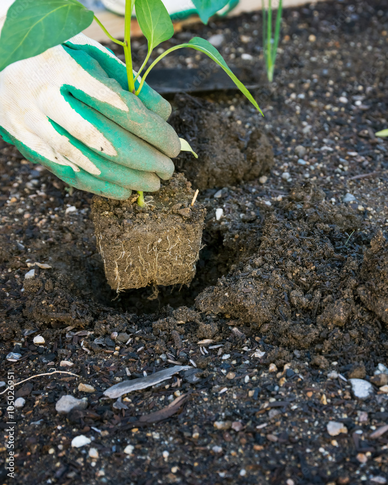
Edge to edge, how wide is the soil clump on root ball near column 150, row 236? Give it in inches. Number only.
2.6
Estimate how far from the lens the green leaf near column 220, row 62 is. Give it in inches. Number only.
14.6
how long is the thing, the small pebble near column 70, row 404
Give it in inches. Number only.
0.7
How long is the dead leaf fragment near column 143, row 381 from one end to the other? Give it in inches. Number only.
2.1
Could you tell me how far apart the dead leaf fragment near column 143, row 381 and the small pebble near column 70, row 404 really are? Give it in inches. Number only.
1.8
